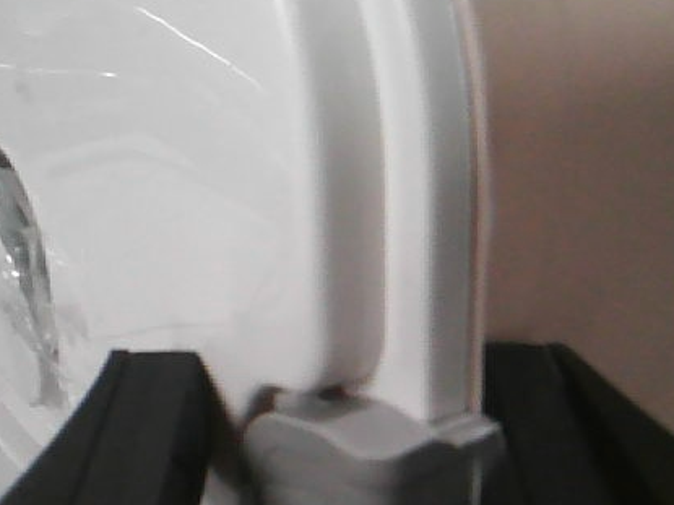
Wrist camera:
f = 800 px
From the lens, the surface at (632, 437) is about 3.5 inches away.
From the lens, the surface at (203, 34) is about 3.8 inches away.
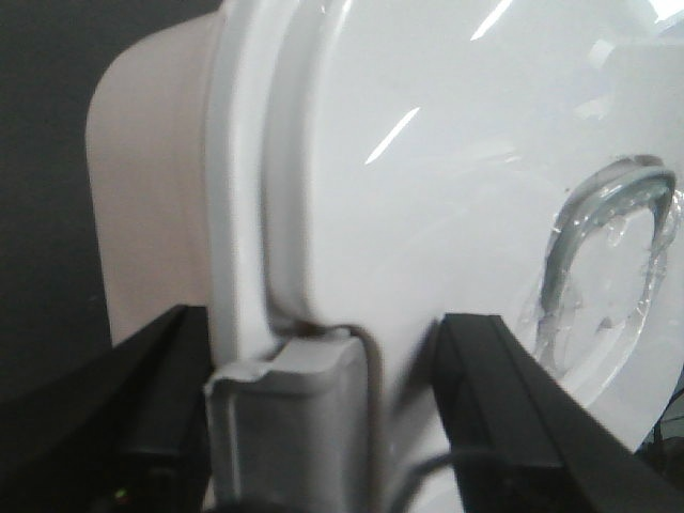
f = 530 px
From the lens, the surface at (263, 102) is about 3.4 inches away.
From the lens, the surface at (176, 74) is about 4.0 inches away.
